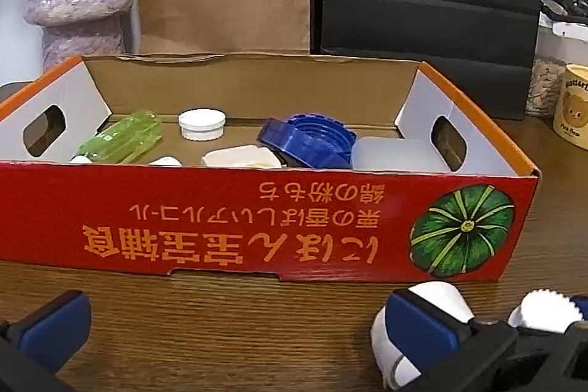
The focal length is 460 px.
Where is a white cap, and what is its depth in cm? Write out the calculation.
Position in the image: (198, 125)
Edges: (179, 124), (224, 124)
Size in the image = 224 - 179 = 45 px
True size ≈ 4.0 cm
Distance = focal length * true size / size in the image = 460 * 4.0 / 45 = 40.9 cm
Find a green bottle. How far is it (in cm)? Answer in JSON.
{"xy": [136, 133], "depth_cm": 36.0}
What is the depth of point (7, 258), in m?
0.25
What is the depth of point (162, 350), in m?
0.20
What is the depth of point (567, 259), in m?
0.25
